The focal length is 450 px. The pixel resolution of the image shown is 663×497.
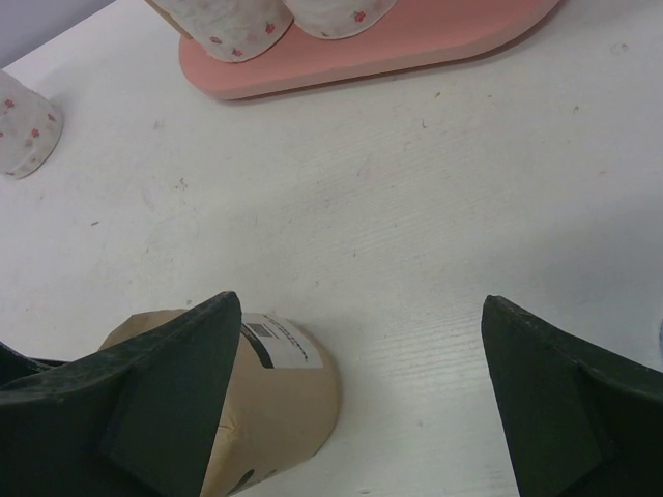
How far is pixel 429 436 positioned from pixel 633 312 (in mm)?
145

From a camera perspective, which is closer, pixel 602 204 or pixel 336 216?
pixel 602 204

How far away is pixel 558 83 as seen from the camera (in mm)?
311

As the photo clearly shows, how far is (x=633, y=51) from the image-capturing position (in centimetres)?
29.1

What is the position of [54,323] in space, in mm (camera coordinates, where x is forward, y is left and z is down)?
(497, 292, 79)

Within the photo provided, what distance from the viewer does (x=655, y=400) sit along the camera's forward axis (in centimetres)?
5.9

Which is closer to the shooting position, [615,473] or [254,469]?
[615,473]

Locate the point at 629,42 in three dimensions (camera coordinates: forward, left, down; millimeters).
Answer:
(294, -208, -144)

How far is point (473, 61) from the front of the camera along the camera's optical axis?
34.9 centimetres

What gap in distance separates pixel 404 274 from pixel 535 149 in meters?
0.128

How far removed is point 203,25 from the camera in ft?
1.303

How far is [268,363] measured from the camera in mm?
251

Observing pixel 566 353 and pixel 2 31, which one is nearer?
pixel 566 353

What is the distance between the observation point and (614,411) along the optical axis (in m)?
0.067

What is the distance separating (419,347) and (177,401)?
0.223m

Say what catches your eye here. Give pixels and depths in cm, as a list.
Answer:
- white barcode sticker (279, 343): 27.6 cm

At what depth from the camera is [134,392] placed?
0.278ft

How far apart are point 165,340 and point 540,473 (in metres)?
0.089
